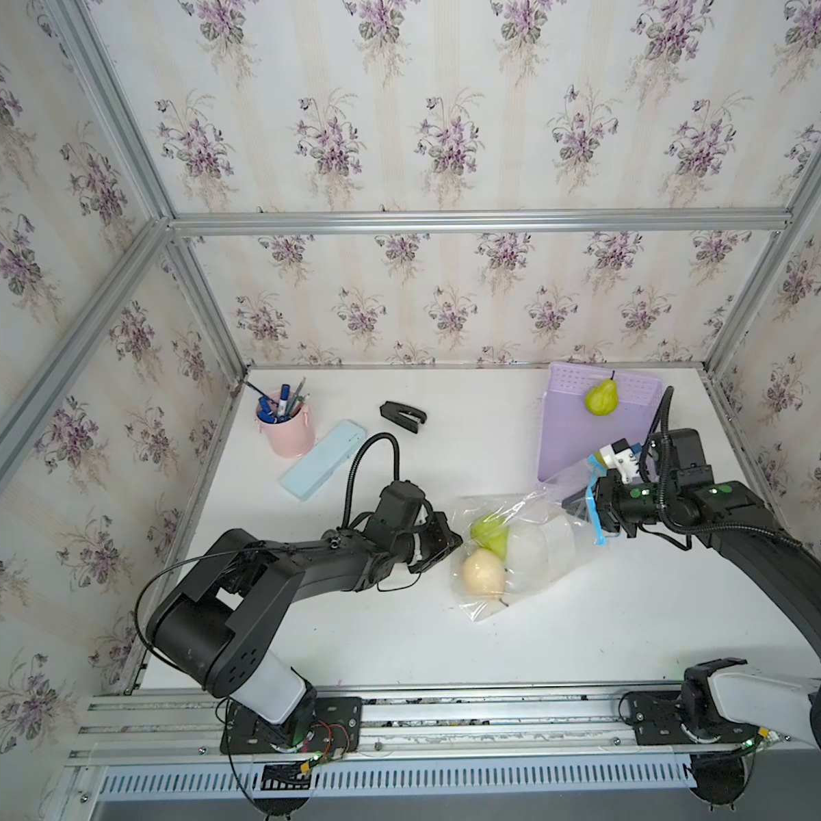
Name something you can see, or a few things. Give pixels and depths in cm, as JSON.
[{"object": "black stapler", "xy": [393, 412], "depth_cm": 111.7}, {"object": "blue pen", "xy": [285, 389], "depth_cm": 101.7}, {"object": "pink pen cup", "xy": [295, 436], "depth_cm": 102.8}]
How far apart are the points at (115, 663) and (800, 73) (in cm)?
147.5
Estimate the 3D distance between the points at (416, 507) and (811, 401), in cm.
79.1
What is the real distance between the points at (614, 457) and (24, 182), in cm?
91.5
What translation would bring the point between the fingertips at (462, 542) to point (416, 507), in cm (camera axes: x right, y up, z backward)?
-6.9, 9.2, 15.8
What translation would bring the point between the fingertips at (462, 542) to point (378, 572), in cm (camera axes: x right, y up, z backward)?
-11.6, 1.3, 21.6
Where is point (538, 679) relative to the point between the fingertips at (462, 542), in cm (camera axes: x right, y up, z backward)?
11.9, -18.9, 11.3
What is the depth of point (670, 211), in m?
0.98
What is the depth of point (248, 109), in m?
0.83
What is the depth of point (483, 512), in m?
0.90
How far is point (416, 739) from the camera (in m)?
0.74
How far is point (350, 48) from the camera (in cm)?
77.5
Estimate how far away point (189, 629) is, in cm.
45.1
